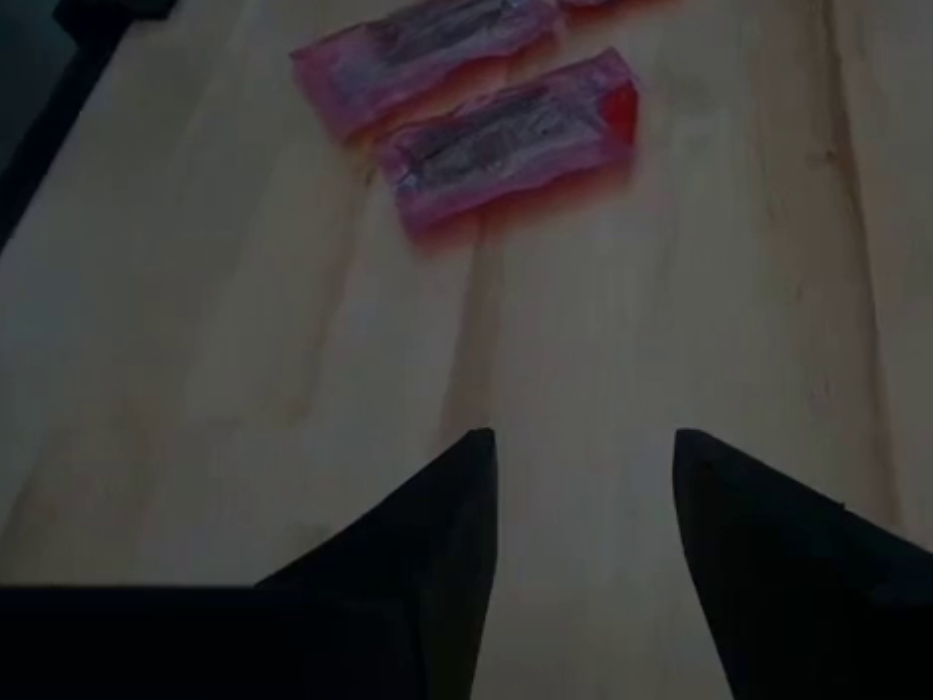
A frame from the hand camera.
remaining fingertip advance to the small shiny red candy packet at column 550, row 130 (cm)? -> 17.0 centimetres
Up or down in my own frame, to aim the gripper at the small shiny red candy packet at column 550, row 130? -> up
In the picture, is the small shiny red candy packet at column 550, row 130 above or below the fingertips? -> above
